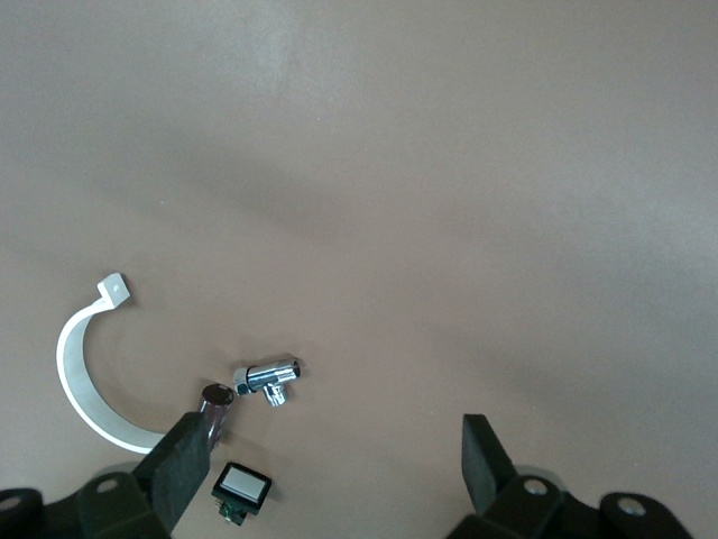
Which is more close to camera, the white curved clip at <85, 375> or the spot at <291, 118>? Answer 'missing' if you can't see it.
I'd say the spot at <291, 118>.
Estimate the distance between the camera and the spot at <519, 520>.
That's 9.1 centimetres.
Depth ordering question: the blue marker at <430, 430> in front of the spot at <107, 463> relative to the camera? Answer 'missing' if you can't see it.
missing
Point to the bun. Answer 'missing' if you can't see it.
missing
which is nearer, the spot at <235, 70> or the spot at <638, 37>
It's the spot at <638, 37>.
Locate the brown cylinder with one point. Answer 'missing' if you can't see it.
<215, 399>
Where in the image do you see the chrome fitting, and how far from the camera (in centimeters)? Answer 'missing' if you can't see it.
<270, 377>, 38.4 centimetres
